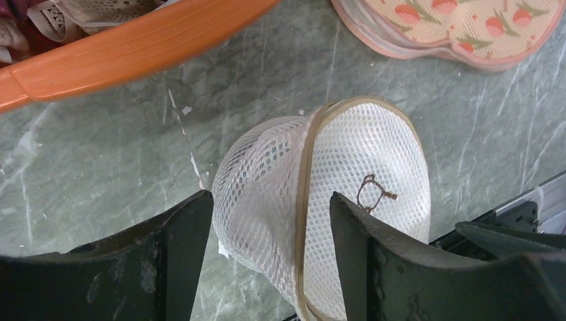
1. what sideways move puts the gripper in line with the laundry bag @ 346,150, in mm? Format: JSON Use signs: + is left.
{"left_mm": -50}
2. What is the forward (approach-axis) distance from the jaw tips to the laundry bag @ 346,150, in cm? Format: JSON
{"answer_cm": 5.1}
